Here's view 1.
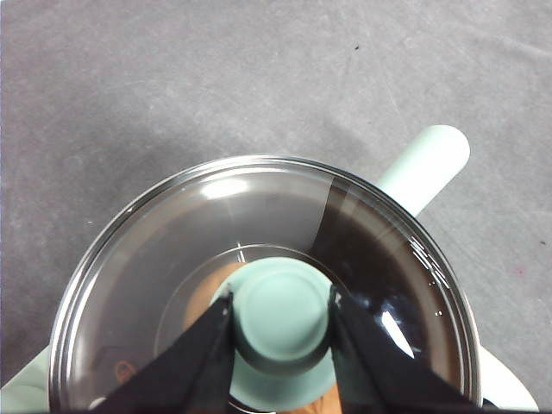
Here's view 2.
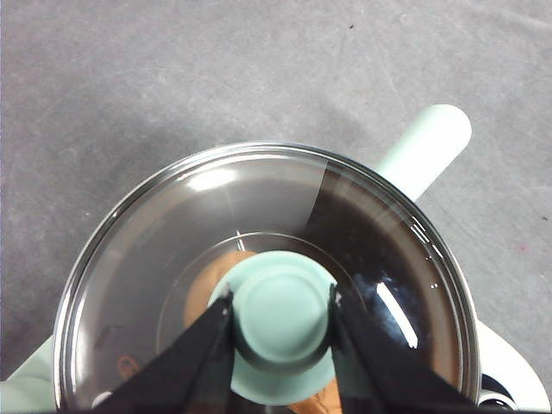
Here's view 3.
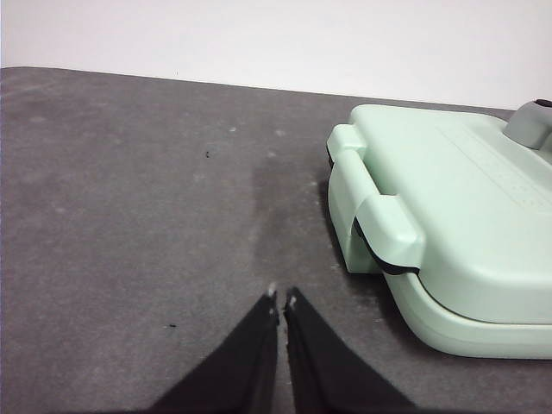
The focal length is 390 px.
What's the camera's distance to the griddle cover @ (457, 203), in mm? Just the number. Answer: 248
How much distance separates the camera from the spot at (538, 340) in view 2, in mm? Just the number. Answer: 298
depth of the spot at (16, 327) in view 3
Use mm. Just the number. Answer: 236
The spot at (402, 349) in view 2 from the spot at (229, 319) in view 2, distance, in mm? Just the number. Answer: 46
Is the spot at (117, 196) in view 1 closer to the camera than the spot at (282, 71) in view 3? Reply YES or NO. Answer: YES
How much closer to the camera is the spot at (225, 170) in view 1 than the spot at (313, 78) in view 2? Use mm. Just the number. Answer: 195
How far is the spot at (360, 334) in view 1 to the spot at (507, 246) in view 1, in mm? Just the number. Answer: 297
